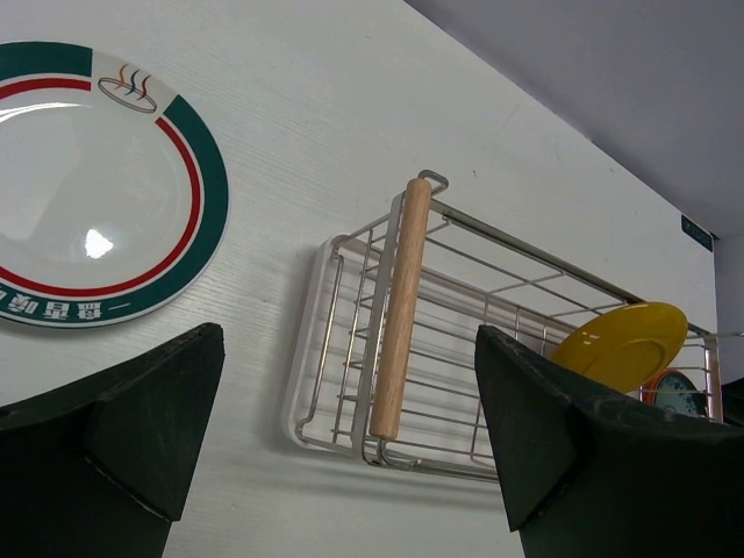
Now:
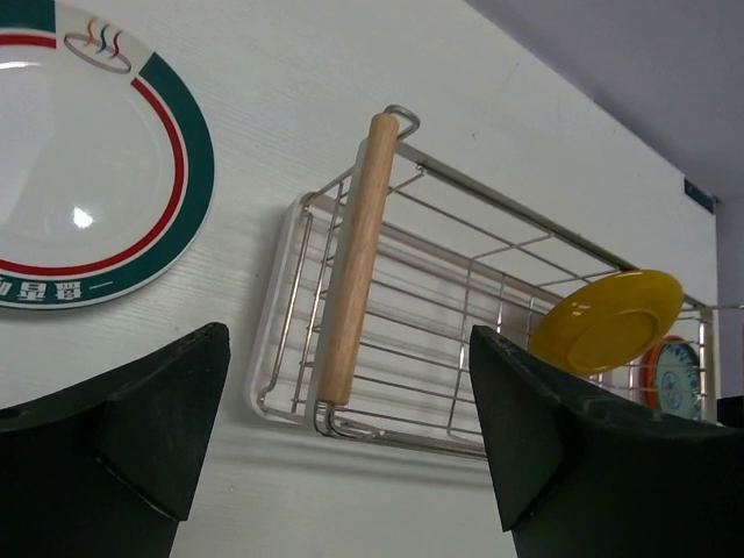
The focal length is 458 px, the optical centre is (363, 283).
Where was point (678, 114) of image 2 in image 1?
[673, 155]
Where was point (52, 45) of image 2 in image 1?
[87, 88]
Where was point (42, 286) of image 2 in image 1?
[65, 306]
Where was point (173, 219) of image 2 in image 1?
[189, 246]
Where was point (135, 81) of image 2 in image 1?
[159, 120]
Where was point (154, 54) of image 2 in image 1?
[177, 95]
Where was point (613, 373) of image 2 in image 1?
hidden
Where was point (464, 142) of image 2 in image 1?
[465, 178]
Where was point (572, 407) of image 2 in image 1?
on the gripper
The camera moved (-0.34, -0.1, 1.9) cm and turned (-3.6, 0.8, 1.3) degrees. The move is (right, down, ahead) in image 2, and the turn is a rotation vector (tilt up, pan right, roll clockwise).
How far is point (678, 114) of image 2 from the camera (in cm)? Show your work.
In image 1: (673, 155)
Lens distortion: small
Corrected for the turn = (673, 155) rotated by (3.6, -0.8, -1.3) degrees = (667, 118)
Disparity in x = 667 - 678 = -11 px
Pixels from centre = 667 - 363 = 304 px
Depth = (focal length · move right - pixels from centre · move ahead) / disparity = (458 · (-0.34) - 304 · 1.9) / (-11) = (-155.72 - 577.6) / (-11) = -733.32 / (-11) = 66.7 cm
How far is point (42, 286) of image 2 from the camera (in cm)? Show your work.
In image 1: (65, 306)
Lens distortion: small
Corrected for the turn = (65, 306) rotated by (3.6, -0.8, -1.3) degrees = (57, 284)
Disparity in x = 57 - 42 = 15 px
Pixels from centre = 57 - 363 = -306 px
Depth = (focal length · move right - pixels from centre · move ahead) / disparity = (458 · (-0.34) - (-306) · 1.9) / 15 = (-155.72 - (-581.4)) / 15 = 425.68 / 15 = 28.4 cm
